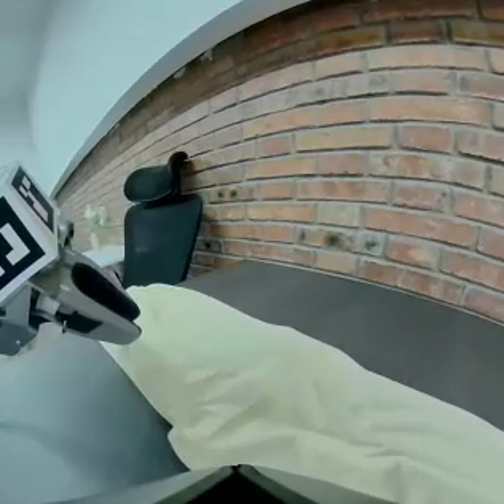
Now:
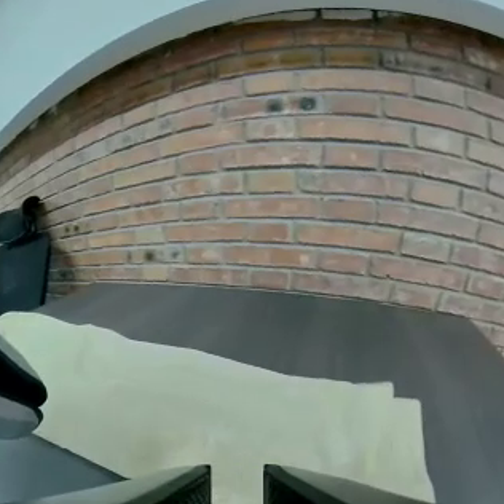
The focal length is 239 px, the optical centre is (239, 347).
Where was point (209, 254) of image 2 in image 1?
[420, 254]
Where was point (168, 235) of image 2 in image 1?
[366, 219]
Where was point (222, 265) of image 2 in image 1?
[434, 272]
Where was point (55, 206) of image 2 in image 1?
[207, 165]
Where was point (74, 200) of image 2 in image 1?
[234, 159]
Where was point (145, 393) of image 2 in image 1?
[438, 483]
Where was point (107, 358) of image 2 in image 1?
[346, 397]
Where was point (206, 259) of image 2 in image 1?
[414, 259]
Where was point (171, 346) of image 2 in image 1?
[429, 396]
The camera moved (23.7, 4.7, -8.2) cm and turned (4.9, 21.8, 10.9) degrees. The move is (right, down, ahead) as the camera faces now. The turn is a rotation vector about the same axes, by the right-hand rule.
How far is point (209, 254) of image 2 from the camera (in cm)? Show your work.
Same point in image 1: (420, 254)
Lens distortion: too large to triangulate
Estimated depth ≈ 62.0 cm
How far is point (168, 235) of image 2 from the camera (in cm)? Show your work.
Same point in image 1: (366, 219)
Lens distortion: too large to triangulate
Estimated depth ≈ 63.3 cm
